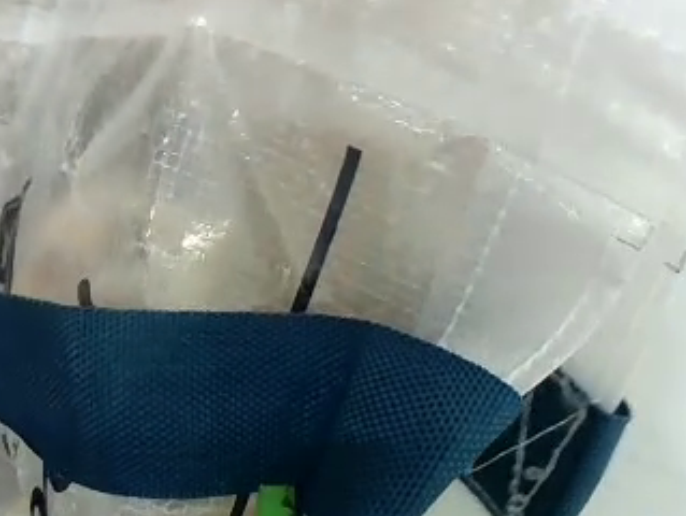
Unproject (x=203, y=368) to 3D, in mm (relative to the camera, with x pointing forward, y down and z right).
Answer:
(133, 19, -24)

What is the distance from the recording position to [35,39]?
253mm

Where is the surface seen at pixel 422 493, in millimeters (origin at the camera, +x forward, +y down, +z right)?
(121, 38, 13)

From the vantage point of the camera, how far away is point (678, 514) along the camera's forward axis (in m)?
0.97

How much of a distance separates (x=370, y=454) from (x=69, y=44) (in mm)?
201

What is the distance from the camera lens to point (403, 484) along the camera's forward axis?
0.398 ft

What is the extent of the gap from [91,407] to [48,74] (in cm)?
16.7

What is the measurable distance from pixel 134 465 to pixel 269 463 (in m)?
0.02

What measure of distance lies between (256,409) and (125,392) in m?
0.02

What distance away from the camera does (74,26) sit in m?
0.26

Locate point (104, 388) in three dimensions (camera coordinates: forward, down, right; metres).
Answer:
(0.130, 0.022, -0.042)

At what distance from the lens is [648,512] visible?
3.238ft

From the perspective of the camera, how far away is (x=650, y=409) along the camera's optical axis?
1057mm

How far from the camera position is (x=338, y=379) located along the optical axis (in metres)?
0.13

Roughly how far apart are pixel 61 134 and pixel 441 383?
18.6cm

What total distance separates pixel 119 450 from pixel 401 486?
0.164 ft

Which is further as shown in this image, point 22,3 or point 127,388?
point 22,3

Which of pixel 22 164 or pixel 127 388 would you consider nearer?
pixel 127 388

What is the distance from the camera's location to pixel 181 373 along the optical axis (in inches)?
5.21

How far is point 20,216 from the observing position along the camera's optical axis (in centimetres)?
25.5
